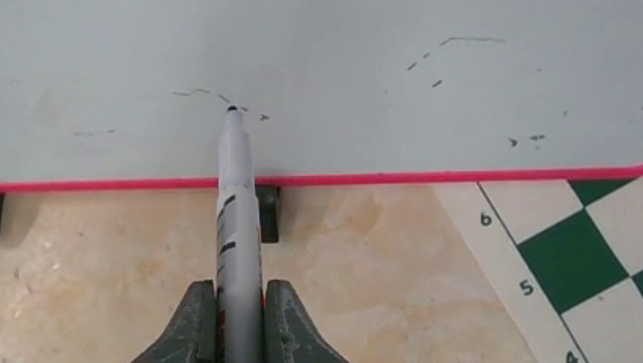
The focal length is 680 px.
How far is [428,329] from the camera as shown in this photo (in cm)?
32.5

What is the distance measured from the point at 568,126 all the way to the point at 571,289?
78 mm

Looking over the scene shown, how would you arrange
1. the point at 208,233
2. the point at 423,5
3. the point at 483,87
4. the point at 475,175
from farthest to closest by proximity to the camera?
the point at 208,233, the point at 475,175, the point at 483,87, the point at 423,5

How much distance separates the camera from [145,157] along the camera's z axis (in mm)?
320

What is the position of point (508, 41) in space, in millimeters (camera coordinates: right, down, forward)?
(73, -55, 277)

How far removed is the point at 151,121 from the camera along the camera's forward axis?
309mm

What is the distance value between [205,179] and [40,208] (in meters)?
0.098

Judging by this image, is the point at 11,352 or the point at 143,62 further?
the point at 11,352

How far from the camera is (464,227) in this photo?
33.3 centimetres

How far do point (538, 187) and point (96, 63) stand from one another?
0.699 ft

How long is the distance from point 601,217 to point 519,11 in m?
0.116

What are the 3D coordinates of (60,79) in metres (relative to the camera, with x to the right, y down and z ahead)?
(-0.117, -0.046, 0.297)

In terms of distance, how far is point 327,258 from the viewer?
336 millimetres

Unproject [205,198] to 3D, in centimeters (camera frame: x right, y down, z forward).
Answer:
(-6.0, 0.9, 34.7)

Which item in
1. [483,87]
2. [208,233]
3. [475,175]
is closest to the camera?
[483,87]

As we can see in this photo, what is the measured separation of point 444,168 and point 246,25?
0.363ft

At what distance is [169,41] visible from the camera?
0.931 ft

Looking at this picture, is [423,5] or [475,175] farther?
[475,175]

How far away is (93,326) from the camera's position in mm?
337

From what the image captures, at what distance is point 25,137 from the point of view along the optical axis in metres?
0.317

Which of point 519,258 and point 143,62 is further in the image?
point 519,258

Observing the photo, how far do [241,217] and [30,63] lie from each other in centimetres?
19.1

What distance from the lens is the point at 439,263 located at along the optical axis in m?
0.331
